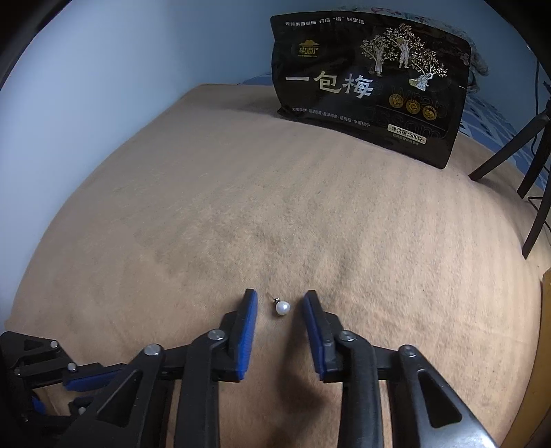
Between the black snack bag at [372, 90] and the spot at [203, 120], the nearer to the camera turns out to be the black snack bag at [372, 90].
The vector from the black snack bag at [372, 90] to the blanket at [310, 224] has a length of 0.178 m.
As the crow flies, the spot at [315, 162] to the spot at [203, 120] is 0.221 m.
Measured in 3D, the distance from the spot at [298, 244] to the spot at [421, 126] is 0.191 m.
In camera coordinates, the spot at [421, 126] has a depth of 0.166 m.
